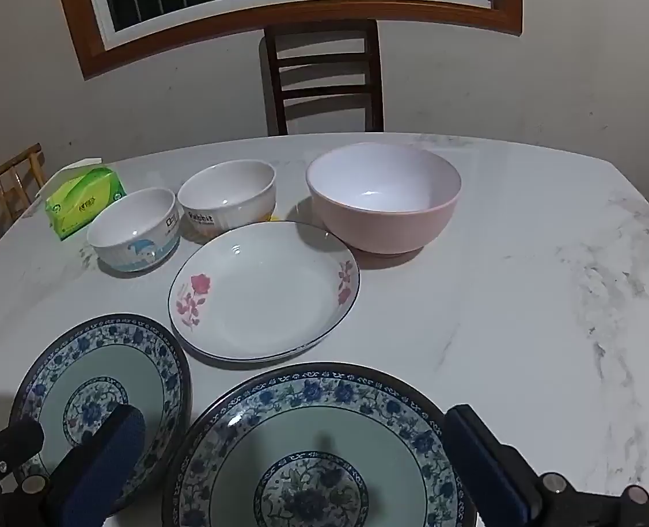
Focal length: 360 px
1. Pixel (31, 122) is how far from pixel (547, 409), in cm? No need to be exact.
about 178 centimetres
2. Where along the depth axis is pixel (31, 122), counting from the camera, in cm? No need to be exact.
about 104 centimetres
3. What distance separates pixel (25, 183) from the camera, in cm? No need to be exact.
about 114 centimetres
